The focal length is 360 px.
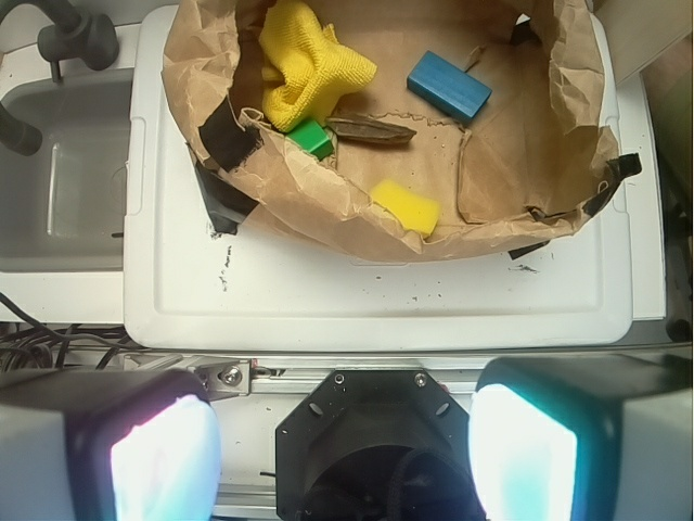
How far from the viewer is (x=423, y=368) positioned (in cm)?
27.0

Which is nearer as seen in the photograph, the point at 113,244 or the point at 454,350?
the point at 454,350

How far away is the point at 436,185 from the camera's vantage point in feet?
0.939

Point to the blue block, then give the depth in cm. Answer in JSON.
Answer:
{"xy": [447, 87], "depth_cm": 27.1}

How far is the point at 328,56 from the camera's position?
0.234 meters

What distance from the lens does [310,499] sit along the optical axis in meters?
0.192

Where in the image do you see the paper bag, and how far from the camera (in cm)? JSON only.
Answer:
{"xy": [324, 200], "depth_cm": 16.4}

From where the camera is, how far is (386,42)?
289mm

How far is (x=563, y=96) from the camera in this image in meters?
0.190

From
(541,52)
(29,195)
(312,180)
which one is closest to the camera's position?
(312,180)

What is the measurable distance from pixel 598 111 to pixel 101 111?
426mm

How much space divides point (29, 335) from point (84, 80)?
0.787 ft

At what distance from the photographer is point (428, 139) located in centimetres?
28.8

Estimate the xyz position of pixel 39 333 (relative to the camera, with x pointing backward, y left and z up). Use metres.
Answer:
(-0.300, 0.260, -0.060)

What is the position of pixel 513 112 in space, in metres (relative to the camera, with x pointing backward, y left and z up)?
(-0.282, -0.148, 0.125)

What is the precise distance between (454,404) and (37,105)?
480mm

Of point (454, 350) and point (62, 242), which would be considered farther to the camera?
point (62, 242)

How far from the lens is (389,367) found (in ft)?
0.888

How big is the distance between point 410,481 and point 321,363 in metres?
0.109
